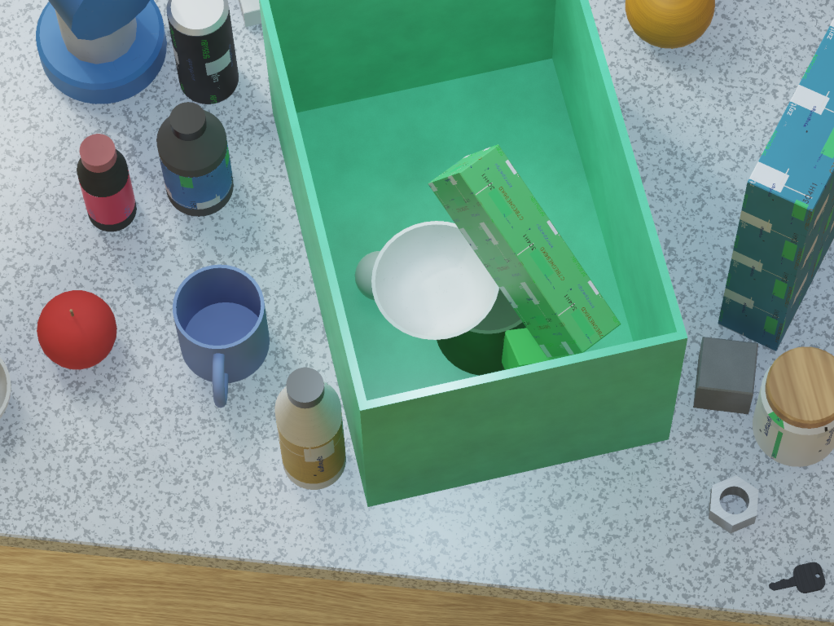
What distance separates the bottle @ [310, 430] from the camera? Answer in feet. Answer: 7.7 feet
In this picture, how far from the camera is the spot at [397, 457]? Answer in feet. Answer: 7.8 feet
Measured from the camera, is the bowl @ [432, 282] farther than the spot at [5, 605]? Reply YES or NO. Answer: NO
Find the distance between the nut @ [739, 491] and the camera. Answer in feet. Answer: 8.0 feet
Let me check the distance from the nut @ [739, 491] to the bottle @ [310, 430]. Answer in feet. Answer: 1.2 feet
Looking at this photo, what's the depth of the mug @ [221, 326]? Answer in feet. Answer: 8.3 feet
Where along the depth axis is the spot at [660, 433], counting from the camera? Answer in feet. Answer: 8.1 feet
